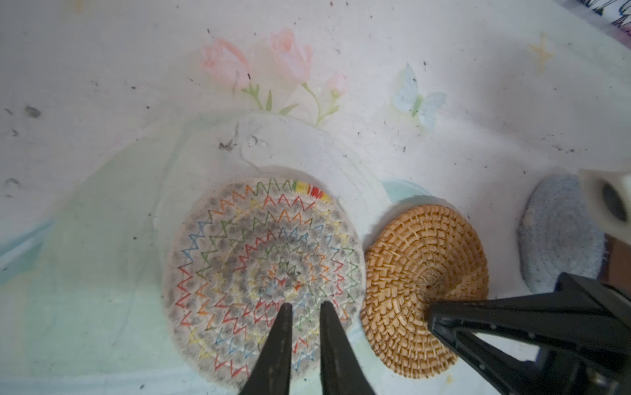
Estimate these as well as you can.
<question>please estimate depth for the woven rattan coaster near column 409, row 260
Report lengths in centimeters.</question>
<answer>It's about 14.6 cm away.</answer>
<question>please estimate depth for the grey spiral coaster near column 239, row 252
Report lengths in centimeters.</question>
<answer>It's about 11.4 cm away.</answer>
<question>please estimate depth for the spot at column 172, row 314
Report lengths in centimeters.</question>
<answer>It's about 10.3 cm away.</answer>
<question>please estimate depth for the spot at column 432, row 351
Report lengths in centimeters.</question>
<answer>It's about 15.0 cm away.</answer>
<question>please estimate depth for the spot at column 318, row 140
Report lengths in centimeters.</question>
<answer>It's about 13.5 cm away.</answer>
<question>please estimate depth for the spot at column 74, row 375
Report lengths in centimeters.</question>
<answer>It's about 9.9 cm away.</answer>
